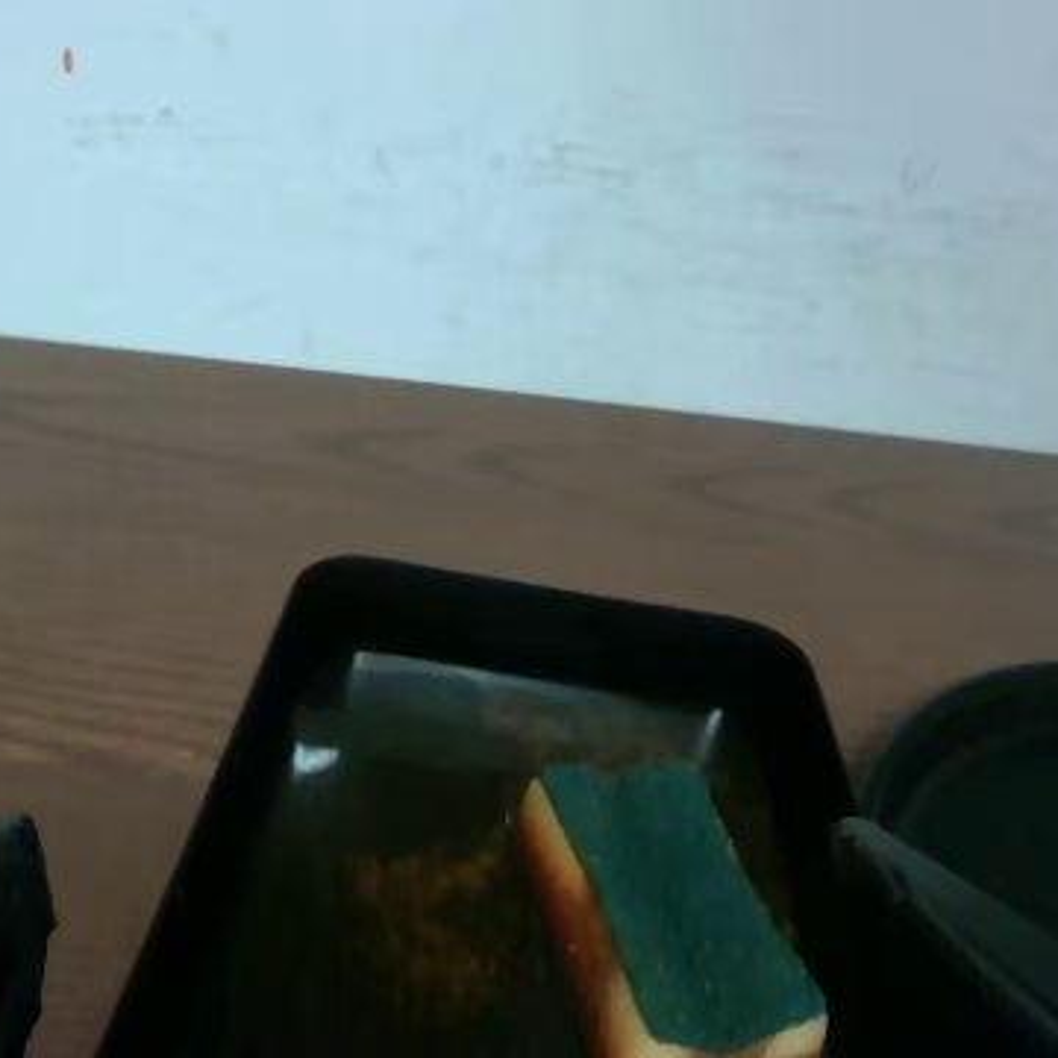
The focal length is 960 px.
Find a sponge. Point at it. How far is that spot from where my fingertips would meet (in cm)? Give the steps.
Where the fingertips would meet: at (419, 869), depth ≈ 9.5 cm
Sponge: at (695, 983), depth ≈ 23.6 cm
Forward = object depth − fingertip depth = 23.6 − 9.5 = 14.1 cm
Right of the fingertips ≈ 6.7 cm
Down from the fingertips ≈ 7.9 cm
Distance = √(forward² + right² + down²) = √(14.1² + 6.7² + 7.9²) = 17.5 cm
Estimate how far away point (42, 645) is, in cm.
35.8
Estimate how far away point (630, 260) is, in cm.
55.6
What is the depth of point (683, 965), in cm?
24.0
